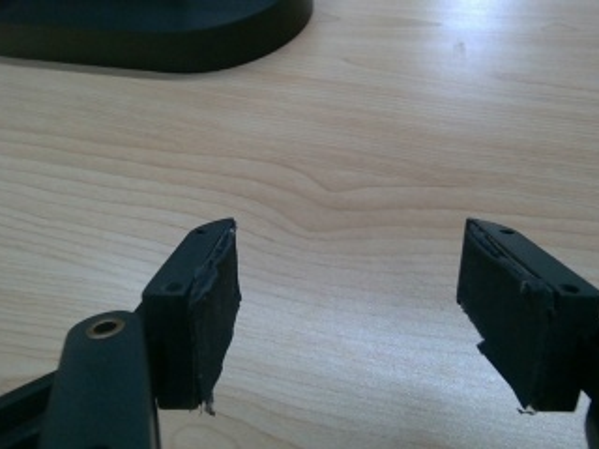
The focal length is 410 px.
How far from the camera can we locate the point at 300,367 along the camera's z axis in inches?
6.00

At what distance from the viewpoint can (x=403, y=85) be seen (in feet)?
0.786

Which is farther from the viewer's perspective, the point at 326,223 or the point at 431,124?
the point at 431,124

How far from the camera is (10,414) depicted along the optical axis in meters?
0.062

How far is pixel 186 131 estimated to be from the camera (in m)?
0.239

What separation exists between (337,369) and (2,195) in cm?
20.5

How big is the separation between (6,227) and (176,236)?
0.094m

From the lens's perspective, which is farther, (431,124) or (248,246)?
(431,124)

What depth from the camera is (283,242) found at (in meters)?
0.186

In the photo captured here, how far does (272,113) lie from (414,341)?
152 mm

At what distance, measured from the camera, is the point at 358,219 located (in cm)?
18.8

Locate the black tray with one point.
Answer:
[133, 28]

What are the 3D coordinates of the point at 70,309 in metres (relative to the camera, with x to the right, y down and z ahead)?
(-0.099, 0.037, 0.179)

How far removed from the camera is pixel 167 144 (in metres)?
0.235

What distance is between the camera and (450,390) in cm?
14.1

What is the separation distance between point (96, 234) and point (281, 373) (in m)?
0.117

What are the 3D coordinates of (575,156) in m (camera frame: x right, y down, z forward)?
(0.135, -0.034, 0.194)

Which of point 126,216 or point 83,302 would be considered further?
point 126,216
